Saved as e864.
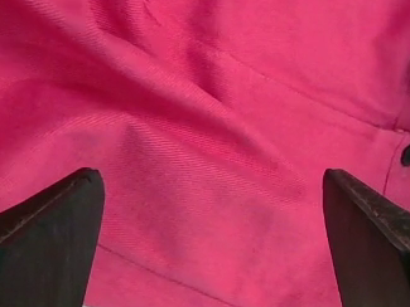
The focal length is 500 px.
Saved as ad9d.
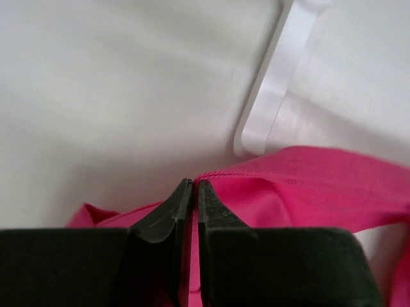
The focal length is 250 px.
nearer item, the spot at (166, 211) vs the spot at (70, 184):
The spot at (166, 211).
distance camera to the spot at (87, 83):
9.5 inches.
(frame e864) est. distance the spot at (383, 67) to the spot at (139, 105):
7.9 inches.
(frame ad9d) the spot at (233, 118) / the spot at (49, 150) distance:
7.4 inches.
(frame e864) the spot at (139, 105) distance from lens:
9.9 inches.
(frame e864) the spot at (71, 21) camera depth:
8.8 inches.
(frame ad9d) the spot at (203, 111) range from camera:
10.1 inches.
